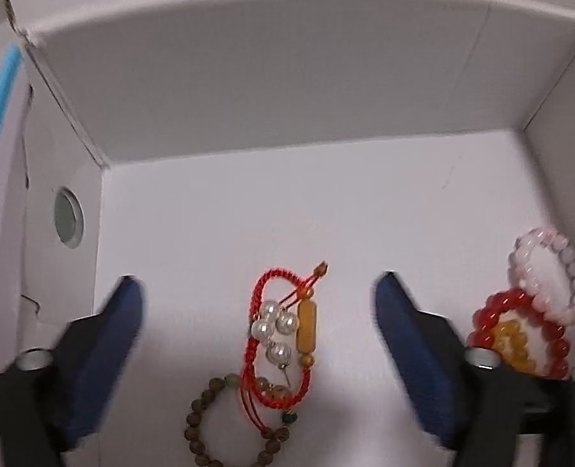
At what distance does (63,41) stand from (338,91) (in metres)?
0.151

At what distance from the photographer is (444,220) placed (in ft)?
0.795

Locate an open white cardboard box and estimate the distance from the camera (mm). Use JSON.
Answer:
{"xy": [299, 124], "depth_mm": 238}

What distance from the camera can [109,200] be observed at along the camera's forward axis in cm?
23.6

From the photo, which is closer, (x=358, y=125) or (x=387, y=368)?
(x=387, y=368)

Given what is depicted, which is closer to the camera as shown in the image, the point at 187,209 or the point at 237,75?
the point at 237,75

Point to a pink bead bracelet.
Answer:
[549, 275]

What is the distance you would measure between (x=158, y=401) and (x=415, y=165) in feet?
0.716

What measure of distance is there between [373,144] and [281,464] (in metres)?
0.209

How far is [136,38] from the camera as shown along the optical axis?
0.509 ft

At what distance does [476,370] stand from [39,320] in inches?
6.57

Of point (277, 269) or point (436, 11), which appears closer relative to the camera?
point (436, 11)

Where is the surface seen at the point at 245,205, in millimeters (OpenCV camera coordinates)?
(-26, -17, 240)

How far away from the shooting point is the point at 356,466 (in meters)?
0.186

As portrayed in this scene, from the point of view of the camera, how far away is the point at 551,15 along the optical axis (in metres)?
0.166

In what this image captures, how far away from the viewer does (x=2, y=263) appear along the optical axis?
120 mm

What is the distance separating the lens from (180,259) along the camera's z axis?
22.5 centimetres

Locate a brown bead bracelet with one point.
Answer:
(238, 428)

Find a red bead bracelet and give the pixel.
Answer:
(515,336)

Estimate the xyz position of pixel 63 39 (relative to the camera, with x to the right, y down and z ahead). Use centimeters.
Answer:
(-10.3, -8.7, 14.4)

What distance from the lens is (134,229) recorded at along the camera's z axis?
0.755 feet
